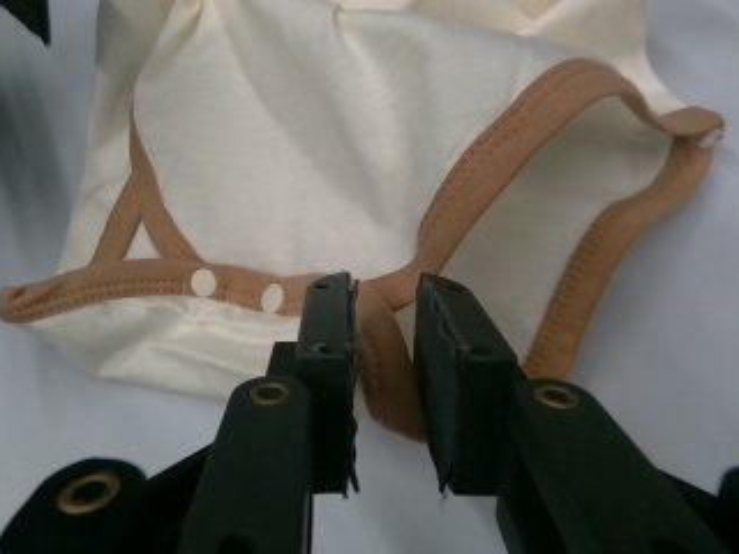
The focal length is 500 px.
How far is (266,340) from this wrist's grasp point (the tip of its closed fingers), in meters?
0.033

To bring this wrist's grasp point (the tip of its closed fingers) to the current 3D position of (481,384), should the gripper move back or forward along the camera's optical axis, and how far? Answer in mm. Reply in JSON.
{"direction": "back", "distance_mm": 40}

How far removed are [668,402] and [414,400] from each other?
77 mm

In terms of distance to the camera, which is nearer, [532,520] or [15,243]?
[532,520]

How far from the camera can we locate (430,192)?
114 mm

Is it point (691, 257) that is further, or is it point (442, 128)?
point (691, 257)

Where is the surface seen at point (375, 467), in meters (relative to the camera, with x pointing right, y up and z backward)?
(0.001, -0.051, -0.135)

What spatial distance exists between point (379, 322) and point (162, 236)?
0.334ft

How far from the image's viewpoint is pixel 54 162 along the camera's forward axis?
206 millimetres

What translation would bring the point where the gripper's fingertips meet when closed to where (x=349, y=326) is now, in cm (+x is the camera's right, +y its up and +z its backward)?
(-0.4, -0.1, 3.1)

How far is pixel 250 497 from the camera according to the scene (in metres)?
0.051

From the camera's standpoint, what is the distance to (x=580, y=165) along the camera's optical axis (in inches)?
5.71

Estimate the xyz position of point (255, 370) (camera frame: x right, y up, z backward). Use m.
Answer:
(-0.030, -0.024, -0.128)

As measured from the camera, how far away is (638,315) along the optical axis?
14.3 cm

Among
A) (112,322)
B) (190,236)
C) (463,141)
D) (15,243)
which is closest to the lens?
(463,141)

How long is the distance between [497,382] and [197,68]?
0.164 m

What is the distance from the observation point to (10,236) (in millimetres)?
191

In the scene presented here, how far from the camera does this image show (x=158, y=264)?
0.501 ft

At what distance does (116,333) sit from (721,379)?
0.162 m

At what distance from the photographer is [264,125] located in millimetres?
167

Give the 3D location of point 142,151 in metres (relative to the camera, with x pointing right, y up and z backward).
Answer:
(-0.083, 0.046, -0.177)

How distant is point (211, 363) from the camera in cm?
13.4

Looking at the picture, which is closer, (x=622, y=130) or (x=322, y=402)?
(x=322, y=402)

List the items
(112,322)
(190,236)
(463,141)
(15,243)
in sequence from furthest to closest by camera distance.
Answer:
(15,243) → (190,236) → (112,322) → (463,141)

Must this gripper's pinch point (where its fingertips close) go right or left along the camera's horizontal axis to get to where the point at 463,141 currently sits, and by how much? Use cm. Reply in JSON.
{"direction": "right", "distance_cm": 1.9}

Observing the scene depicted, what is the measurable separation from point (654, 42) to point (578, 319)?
123 mm
